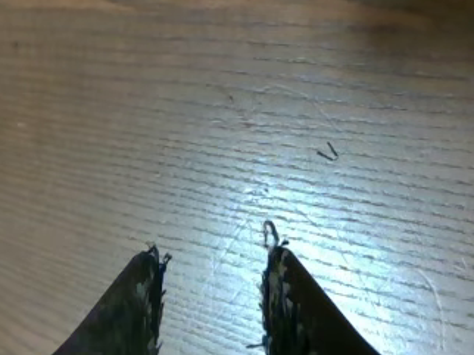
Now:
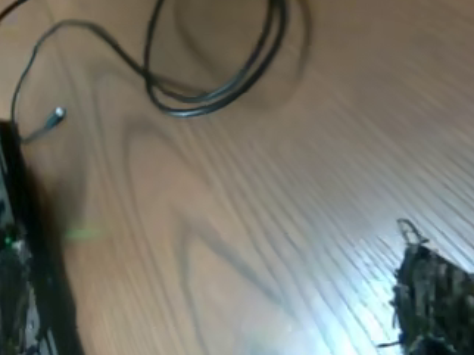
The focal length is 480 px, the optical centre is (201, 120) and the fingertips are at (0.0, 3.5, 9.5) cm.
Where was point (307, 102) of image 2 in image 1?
out of view
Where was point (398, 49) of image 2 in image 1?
out of view
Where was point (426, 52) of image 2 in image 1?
out of view
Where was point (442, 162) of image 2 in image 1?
[21, 162]
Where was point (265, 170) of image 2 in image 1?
out of view
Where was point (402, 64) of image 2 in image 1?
out of view
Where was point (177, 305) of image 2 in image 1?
out of view
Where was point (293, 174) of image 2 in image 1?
out of view
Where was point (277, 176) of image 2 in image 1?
out of view
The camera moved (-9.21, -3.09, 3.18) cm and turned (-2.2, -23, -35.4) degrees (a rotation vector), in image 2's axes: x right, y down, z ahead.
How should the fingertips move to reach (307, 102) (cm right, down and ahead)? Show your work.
Same point in image 1: out of view, so can't triangulate
Estimated depth: about 26.1 cm
Right of the camera = (x - centre x) * depth / focal length = (307 - 201) * 26.1 / 480 = 5.8 cm
Down from the camera = (y - centre y) * depth / focal length = (102 - 120) * 26.1 / 480 = -1.0 cm
Offset = (right, down, depth) - fingertips = (5.8, -1.0, 26.1) - (0.0, 3.5, 9.5) = (5.8, -4.5, 16.6) cm
Would the fingertips close on that exact spot? no
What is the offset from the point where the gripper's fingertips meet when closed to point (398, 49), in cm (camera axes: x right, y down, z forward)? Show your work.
Same point in image 1: out of view, so can't triangulate
Estimated depth: about 22.5 cm
Right of the camera = (x - centre x) * depth / focal length = (398 - 201) * 22.5 / 480 = 9.2 cm
Down from the camera = (y - centre y) * depth / focal length = (49 - 120) * 22.5 / 480 = -3.3 cm
Offset = (right, down, depth) - fingertips = (9.2, -3.3, 22.5) - (0.0, 3.5, 9.5) = (9.2, -6.8, 13.0) cm
Would the fingertips close on that exact spot? no
